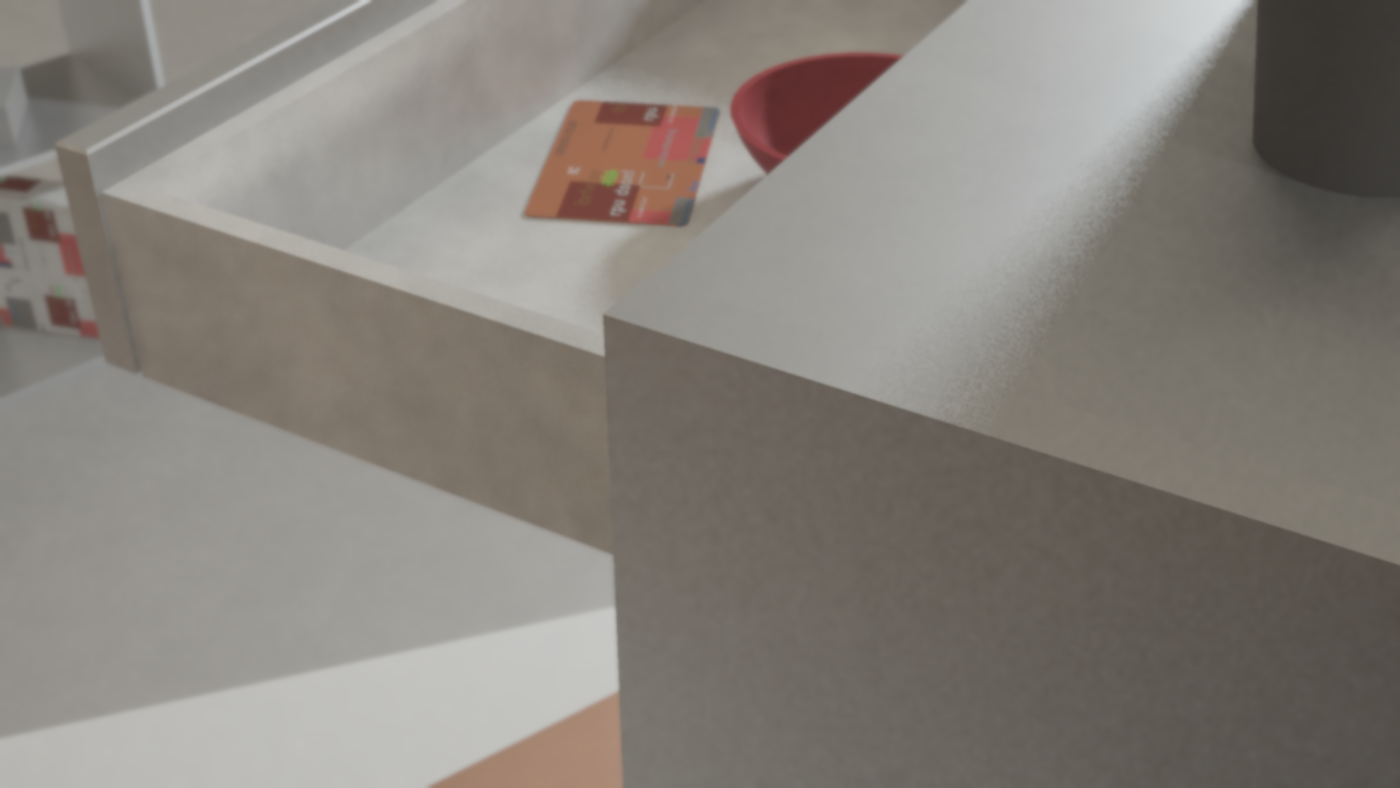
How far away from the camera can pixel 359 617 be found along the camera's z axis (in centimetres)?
203.3

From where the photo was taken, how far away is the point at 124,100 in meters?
2.390

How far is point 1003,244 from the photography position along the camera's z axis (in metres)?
0.392

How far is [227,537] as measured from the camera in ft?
7.055

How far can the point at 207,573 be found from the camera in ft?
6.878

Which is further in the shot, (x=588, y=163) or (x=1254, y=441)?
(x=588, y=163)

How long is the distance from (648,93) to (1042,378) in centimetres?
33.6

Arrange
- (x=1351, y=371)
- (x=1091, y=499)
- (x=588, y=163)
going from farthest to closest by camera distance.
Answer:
(x=588, y=163)
(x=1351, y=371)
(x=1091, y=499)

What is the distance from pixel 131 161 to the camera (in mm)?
485

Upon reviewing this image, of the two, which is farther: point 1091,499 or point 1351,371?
point 1351,371

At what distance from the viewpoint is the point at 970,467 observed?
34.0 cm

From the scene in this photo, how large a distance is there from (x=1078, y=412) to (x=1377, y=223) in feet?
0.352

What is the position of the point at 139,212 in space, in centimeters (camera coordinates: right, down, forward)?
(-14.8, -4.8, 47.5)

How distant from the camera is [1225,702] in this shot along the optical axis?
33.7cm

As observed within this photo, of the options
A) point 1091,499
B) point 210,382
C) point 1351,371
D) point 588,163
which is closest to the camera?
point 1091,499

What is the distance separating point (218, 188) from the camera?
506mm

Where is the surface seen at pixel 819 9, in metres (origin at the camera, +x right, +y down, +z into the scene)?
(0.048, -0.154, 0.719)

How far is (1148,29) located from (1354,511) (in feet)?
0.686

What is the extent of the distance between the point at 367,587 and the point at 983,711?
5.799 ft

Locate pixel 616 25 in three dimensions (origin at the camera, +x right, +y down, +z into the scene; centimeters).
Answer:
(-3.1, -13.8, 67.1)

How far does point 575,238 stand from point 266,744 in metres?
0.453

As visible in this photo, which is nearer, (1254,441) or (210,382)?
(1254,441)

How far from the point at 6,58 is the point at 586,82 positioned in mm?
2927
